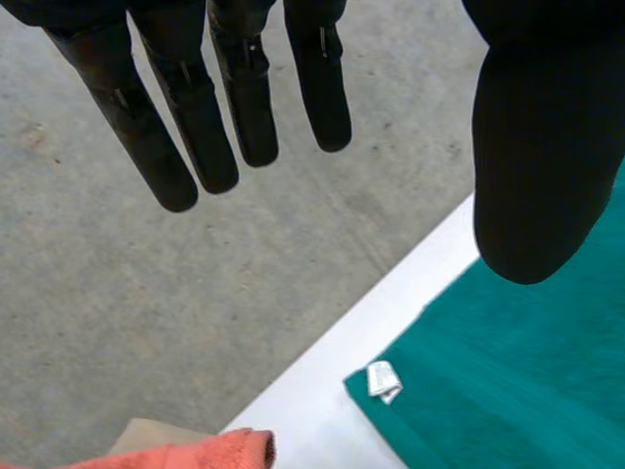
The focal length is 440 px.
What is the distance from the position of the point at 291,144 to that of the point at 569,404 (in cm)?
44.5

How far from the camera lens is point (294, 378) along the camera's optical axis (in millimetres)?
537

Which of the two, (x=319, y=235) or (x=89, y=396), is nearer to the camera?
(x=89, y=396)

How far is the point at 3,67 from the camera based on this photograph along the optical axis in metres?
0.484

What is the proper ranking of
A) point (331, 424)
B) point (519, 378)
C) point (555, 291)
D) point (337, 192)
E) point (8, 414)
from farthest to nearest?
point (337, 192), point (8, 414), point (331, 424), point (555, 291), point (519, 378)

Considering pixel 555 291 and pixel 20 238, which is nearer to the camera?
pixel 555 291

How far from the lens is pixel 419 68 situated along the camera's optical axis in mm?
668

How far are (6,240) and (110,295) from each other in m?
0.124

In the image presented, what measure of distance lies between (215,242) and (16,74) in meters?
0.286

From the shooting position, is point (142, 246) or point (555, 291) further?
point (142, 246)

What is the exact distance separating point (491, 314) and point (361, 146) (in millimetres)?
334

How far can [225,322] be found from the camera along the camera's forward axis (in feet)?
1.828

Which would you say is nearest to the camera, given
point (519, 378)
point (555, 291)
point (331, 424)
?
point (519, 378)

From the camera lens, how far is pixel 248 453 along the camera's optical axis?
0.239m

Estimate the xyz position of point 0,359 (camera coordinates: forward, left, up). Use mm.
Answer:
(474, 343, -137)

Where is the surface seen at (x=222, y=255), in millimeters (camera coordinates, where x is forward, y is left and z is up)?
(558, 115, -27)

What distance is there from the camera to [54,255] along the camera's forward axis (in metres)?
0.495

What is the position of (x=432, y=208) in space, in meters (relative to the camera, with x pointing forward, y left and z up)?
(0.671, -0.184, 0.039)

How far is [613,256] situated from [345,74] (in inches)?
16.66

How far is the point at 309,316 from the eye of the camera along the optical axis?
1.957ft

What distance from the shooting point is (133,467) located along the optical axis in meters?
0.282

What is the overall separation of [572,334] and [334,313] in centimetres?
34.9

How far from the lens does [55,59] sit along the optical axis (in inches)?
19.71
